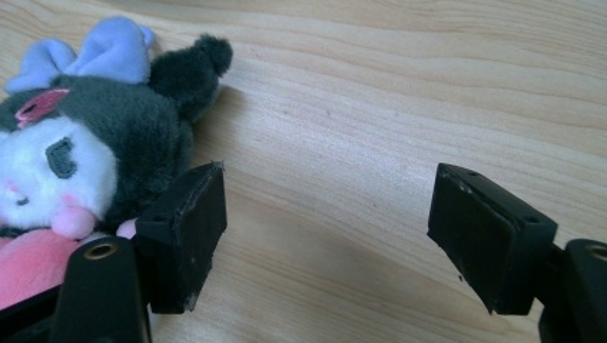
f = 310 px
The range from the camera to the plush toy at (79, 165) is 0.09 m.
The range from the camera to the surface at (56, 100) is 0.10 m.
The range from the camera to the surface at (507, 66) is 0.16 m.
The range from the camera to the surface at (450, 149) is 0.15 m.
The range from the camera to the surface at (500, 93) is 0.15 m.
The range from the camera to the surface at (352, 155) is 0.14 m.
